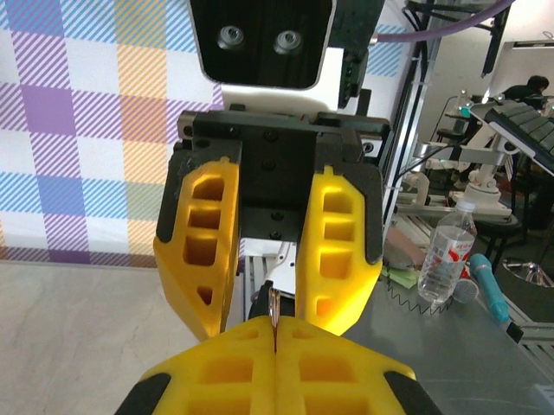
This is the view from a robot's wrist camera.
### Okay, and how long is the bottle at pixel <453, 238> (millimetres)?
Best guess, 224 mm.

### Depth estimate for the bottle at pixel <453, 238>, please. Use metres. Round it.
I'd estimate 0.65 m.

